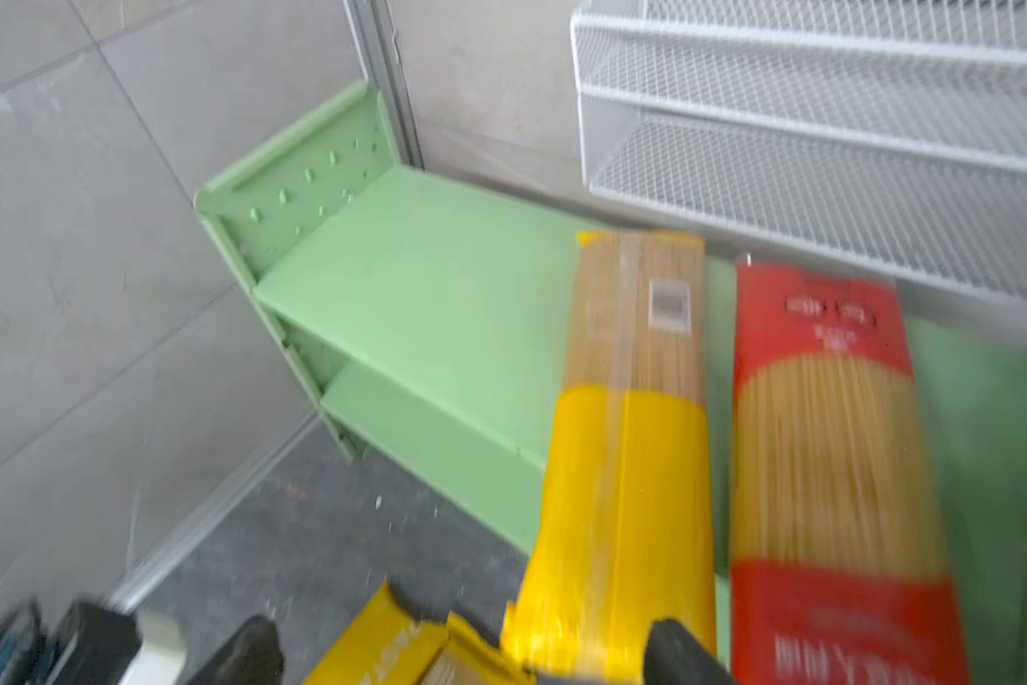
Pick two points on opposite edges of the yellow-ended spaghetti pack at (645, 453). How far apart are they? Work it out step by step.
Real size ≈ 26.2 cm
Opposite edges: (600, 681), (689, 235)
Size in the image = √((689 − 600)² + (681 − 235)²) = 455 px
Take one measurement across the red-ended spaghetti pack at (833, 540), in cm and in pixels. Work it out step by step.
Real size ≈ 8.7 cm
Opposite edges: (730, 557), (943, 524)
Size in the image = √((943 − 730)² + (557 − 524)²) = 216 px
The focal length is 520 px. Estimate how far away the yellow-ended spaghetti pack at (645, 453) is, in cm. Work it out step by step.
Distance from the camera = focal length × real size ÷ size in the image = 520 × 26.2 ÷ 455 = 29.9 cm
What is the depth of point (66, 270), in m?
0.48
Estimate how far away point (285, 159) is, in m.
0.43
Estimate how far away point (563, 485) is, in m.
0.26
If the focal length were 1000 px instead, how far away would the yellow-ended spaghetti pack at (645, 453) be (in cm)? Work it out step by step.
Distance from the camera = focal length × real size ÷ size in the image = 1000 × 26.2 ÷ 455 = 57.6 cm
